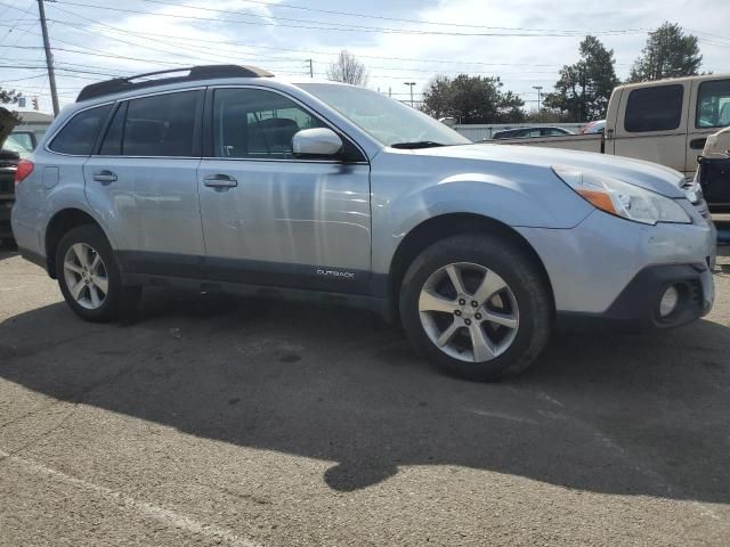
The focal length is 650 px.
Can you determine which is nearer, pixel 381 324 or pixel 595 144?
pixel 381 324

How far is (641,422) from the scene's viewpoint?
10.4 feet

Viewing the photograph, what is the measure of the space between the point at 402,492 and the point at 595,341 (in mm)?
2210

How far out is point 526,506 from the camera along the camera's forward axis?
98.8 inches

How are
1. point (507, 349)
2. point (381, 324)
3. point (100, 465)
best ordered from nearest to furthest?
1. point (100, 465)
2. point (507, 349)
3. point (381, 324)

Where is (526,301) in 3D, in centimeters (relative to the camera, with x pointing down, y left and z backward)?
(15, -85, -343)

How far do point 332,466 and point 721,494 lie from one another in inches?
61.9

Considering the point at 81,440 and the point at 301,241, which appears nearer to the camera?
the point at 81,440

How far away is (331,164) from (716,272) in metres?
4.20

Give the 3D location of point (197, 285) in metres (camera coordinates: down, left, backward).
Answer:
(0.09, 1.20, -4.65)

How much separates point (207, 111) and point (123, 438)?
2.33 m

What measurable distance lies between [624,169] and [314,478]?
7.70 ft

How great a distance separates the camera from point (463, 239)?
11.9 ft

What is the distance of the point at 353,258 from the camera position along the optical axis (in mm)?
3949

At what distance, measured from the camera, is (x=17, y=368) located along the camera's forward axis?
434cm

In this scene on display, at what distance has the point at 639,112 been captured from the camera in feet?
31.0

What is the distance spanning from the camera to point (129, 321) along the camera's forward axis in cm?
526

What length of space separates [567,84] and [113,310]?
80023 millimetres

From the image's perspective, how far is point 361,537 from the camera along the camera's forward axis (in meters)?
2.37

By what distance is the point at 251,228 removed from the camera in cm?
424

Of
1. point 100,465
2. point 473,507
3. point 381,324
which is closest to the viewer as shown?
point 473,507

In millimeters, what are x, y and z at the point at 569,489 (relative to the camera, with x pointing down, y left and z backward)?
(868, -822, -2611)
